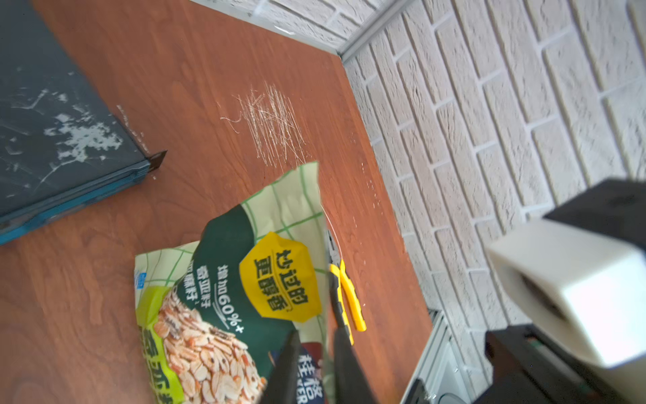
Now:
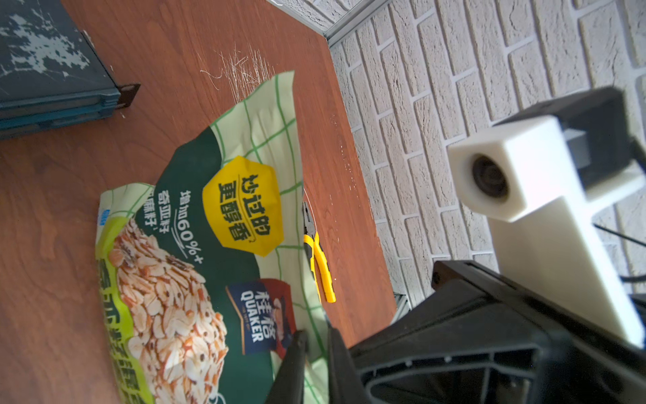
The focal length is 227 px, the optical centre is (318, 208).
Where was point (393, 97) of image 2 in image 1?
[413, 107]
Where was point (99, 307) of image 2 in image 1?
[143, 367]
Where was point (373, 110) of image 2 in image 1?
[393, 121]
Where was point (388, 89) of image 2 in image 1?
[407, 98]
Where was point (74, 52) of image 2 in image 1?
[109, 135]
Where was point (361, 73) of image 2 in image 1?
[377, 85]
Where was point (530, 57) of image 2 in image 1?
[568, 50]
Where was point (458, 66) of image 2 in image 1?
[483, 68]
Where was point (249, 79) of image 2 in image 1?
[266, 116]
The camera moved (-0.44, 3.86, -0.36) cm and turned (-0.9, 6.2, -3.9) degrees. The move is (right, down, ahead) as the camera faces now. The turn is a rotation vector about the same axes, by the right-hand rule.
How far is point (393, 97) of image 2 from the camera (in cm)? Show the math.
In image 1: (413, 107)
Lens distortion: small, but non-square pixels can throw off triangulation
Depth by eye ~ 59.0 cm
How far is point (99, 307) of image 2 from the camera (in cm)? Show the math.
In image 1: (143, 367)
Lens distortion: small, but non-square pixels can throw off triangulation
Depth by eye ~ 18.8 cm
